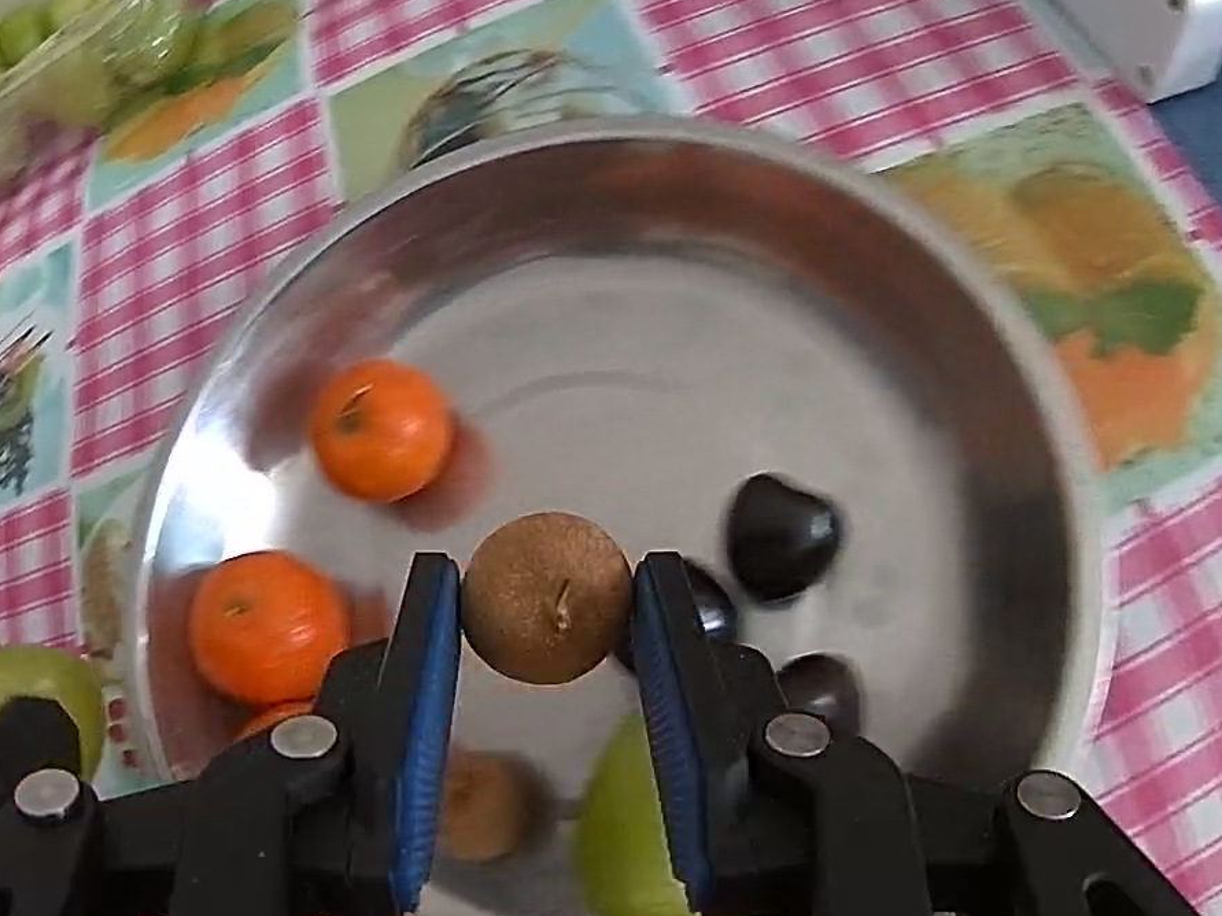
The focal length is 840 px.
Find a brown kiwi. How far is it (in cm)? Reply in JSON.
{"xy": [543, 580], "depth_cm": 11.6}
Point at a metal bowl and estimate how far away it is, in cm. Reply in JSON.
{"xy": [650, 314], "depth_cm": 22.6}
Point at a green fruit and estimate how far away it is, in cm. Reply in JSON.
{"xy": [620, 846], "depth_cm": 14.4}
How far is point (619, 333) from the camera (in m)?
0.227
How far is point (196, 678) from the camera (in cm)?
20.1
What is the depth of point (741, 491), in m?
0.182
